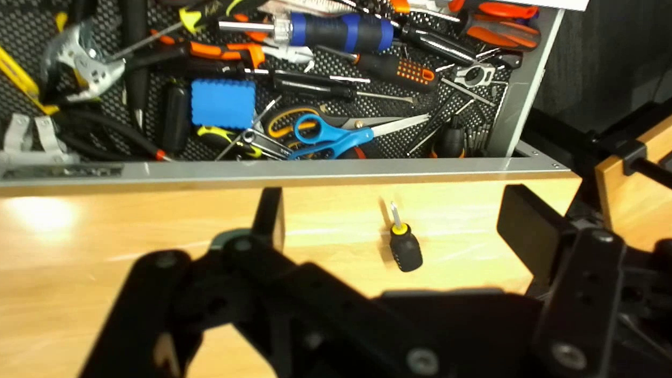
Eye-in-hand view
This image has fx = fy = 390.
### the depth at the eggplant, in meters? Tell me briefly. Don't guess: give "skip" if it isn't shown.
skip

